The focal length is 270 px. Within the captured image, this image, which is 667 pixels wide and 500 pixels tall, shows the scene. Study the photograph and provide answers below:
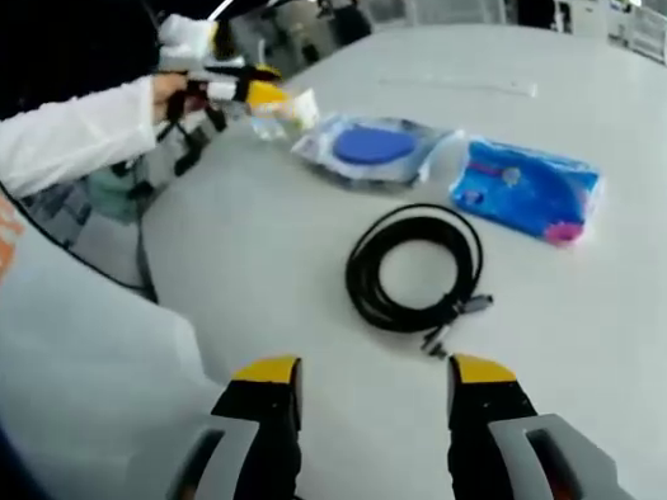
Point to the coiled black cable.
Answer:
(414, 268)

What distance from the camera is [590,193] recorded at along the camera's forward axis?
141 mm

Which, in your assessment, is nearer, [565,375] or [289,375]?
[289,375]

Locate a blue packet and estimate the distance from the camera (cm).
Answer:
[525,189], 19.0 cm

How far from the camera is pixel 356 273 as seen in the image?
8.66 inches

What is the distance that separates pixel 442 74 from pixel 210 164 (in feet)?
1.78

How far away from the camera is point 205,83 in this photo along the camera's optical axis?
0.847ft

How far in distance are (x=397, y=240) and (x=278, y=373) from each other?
0.539 feet

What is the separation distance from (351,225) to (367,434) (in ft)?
0.62

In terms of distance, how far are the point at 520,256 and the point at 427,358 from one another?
108mm

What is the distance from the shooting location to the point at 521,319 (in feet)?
0.49

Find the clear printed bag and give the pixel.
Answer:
(377, 147)

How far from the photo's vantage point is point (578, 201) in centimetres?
15.2

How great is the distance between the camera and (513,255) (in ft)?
0.58

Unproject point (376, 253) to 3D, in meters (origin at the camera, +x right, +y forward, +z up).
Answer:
(0.036, 0.224, -0.003)

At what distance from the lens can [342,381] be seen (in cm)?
18.2

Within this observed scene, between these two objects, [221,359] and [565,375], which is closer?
[565,375]

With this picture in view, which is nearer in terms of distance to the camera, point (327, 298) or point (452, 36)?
point (327, 298)

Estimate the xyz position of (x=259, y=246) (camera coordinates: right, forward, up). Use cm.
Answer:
(-8.7, 30.8, 0.3)

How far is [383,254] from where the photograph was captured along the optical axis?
225 mm
